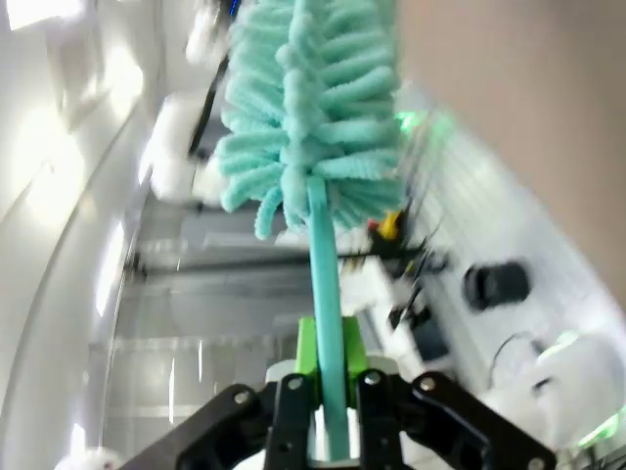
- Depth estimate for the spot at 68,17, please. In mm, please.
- The camera is 1896 millimeters from the spot at 68,17.
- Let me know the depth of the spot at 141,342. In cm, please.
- Estimated at 259.3 centimeters.
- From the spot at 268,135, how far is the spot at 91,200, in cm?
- Approximately 321.9 centimeters.
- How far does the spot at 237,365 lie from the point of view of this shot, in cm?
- 273.6 centimeters.
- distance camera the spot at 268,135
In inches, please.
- It's roughly 5.2 inches from the lens.
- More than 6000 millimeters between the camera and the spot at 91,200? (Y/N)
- N
